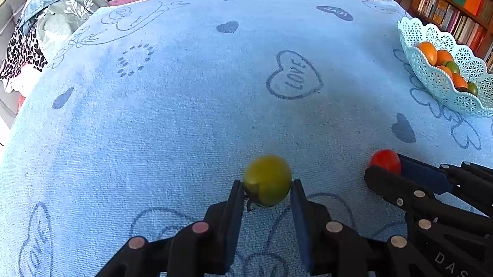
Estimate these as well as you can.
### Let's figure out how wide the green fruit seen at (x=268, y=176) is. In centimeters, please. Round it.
About 3 cm across.

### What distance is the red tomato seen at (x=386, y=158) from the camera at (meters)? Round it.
0.14 m, roughly.

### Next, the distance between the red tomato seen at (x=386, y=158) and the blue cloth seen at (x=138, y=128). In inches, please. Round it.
Best guess: 8 in.

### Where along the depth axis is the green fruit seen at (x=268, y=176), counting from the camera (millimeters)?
Depth: 114 mm.

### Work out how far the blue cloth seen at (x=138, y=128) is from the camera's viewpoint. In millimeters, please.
Depth: 156 mm.

